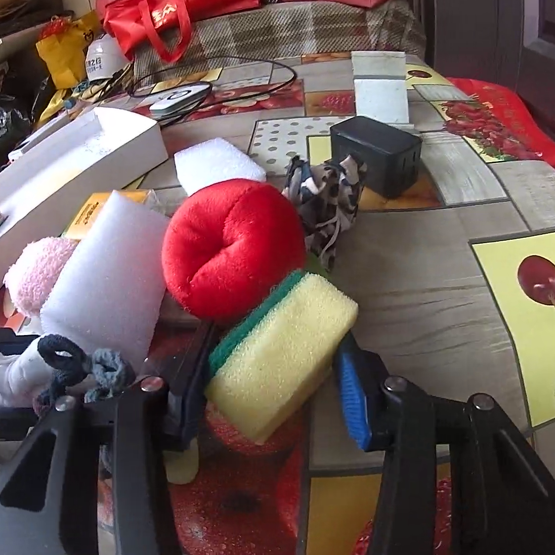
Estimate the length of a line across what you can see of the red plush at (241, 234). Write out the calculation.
Actual size ≈ 6.6 cm
Edges: (171, 294), (285, 198)
Size in the image = √((285 - 171)² + (294 - 198)²) = 149 px
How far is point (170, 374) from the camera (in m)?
0.083
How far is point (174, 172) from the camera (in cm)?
27.2
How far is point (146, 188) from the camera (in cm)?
26.3
